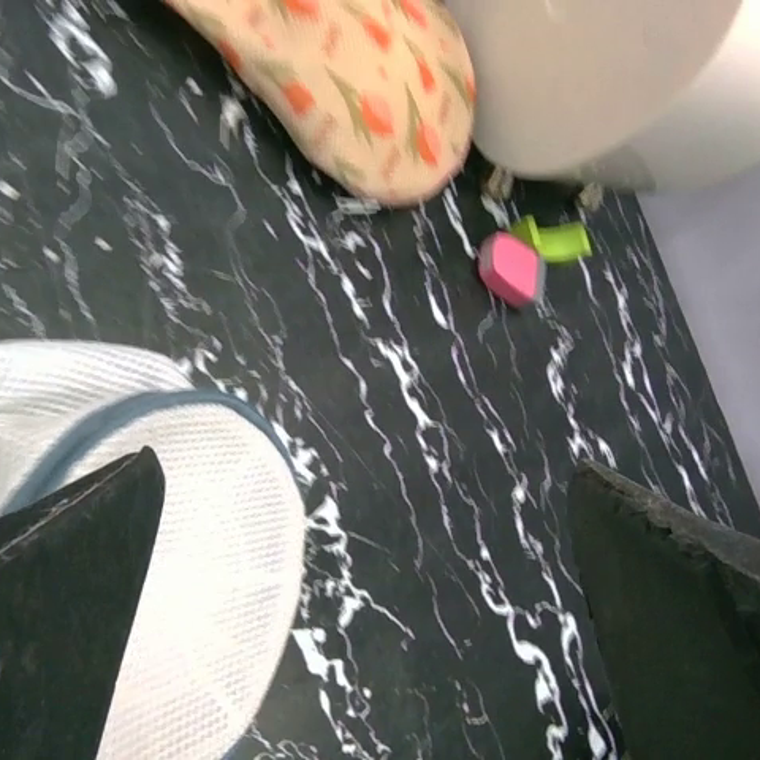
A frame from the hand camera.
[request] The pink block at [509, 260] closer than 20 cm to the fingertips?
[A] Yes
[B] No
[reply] B
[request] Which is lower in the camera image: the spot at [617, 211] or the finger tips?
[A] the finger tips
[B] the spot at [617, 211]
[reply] A
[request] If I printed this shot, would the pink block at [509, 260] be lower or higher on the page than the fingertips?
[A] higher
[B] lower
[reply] A
